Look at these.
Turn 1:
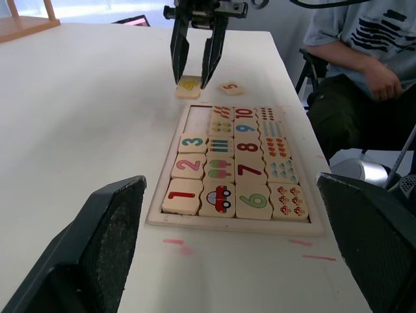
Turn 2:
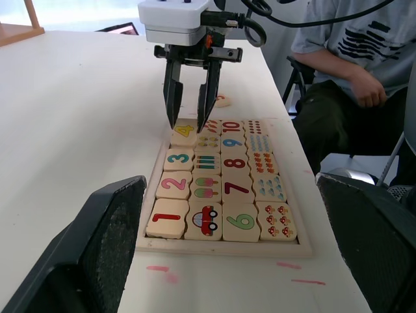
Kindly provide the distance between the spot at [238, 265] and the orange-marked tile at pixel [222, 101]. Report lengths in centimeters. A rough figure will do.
Roughly 26 cm
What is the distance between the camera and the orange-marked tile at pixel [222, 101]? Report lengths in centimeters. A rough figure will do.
Roughly 38 cm
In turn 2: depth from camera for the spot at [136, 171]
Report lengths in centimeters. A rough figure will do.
Roughly 25 cm
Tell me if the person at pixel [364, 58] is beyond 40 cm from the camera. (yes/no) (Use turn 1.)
Yes
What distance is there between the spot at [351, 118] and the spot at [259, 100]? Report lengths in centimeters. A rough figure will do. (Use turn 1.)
Roughly 62 cm
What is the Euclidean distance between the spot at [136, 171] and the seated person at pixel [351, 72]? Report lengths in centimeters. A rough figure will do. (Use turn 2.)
Roughly 85 cm
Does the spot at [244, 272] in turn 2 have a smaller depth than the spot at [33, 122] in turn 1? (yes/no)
Yes
